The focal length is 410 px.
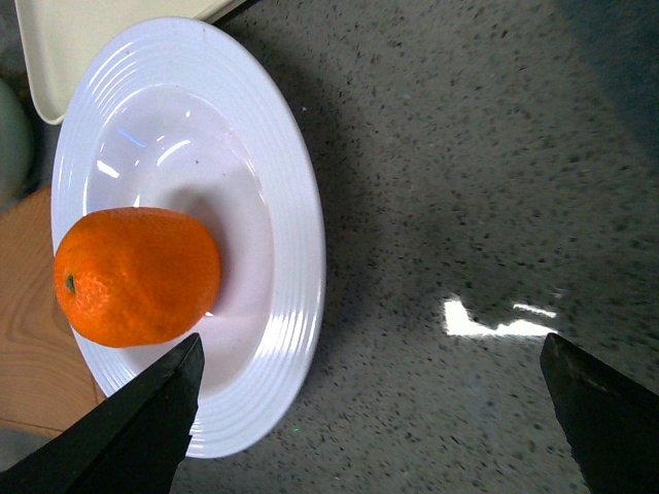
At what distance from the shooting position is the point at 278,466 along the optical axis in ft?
0.716

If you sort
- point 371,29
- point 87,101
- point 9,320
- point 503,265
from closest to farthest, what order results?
point 503,265 < point 371,29 < point 87,101 < point 9,320

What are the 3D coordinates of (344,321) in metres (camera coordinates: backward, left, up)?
(-0.188, -0.007, -0.032)

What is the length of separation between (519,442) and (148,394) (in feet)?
0.436

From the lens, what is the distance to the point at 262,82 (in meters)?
0.160

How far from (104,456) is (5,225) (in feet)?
1.336

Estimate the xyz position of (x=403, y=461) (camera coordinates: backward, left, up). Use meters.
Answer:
(-0.177, -0.032, -0.091)

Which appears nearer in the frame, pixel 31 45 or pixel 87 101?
pixel 87 101

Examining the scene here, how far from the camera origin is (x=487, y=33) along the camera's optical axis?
0.145 meters

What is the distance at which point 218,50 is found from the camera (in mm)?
173

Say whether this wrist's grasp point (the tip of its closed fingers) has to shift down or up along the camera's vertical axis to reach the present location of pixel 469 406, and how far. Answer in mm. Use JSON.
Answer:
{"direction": "down", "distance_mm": 37}

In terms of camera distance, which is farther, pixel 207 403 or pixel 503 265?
pixel 207 403

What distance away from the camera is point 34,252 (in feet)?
1.126

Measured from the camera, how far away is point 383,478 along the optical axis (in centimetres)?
18.3

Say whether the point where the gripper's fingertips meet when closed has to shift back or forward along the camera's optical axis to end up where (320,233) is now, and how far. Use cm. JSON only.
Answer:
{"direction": "forward", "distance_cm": 5.4}

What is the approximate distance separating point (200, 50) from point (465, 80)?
11.4 centimetres

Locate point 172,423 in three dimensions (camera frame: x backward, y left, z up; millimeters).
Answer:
(-84, 33, -35)

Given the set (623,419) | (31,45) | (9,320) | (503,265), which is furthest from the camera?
(9,320)

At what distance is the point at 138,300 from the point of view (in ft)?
0.575

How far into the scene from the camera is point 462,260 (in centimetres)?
15.6

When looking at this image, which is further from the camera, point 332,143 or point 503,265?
point 332,143

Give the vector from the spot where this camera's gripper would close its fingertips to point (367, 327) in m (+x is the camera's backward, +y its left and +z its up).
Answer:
(-0.081, -0.009, -0.011)

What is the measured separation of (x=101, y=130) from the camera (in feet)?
0.767

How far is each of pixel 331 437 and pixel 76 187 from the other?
212 millimetres

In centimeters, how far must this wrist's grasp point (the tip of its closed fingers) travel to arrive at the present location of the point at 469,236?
7.5

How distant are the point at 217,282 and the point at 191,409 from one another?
0.127 meters

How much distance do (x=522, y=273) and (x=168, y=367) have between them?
11.9 cm
